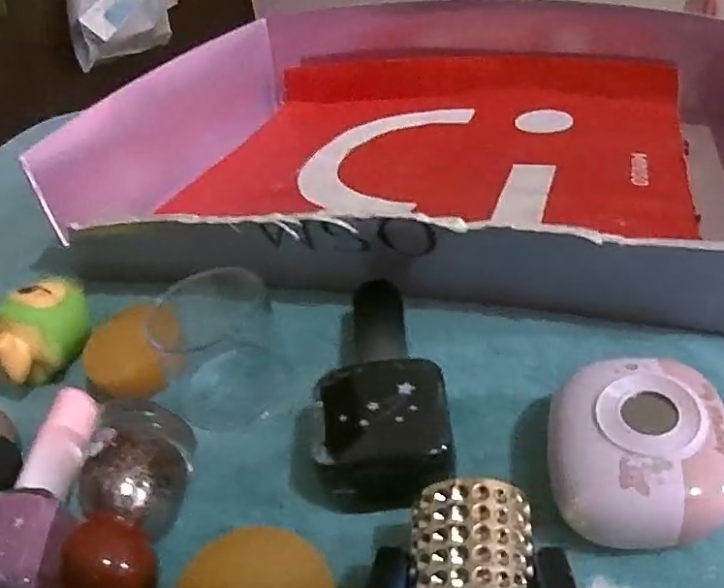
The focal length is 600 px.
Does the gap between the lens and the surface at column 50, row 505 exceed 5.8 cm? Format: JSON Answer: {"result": true}
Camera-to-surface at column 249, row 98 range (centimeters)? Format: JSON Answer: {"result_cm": 38.4}
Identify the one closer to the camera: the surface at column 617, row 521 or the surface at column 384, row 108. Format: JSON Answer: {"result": "surface at column 617, row 521"}
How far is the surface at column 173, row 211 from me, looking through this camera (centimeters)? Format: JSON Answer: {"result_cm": 30.1}
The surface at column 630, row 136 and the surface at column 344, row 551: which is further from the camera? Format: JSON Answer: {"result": "surface at column 630, row 136"}
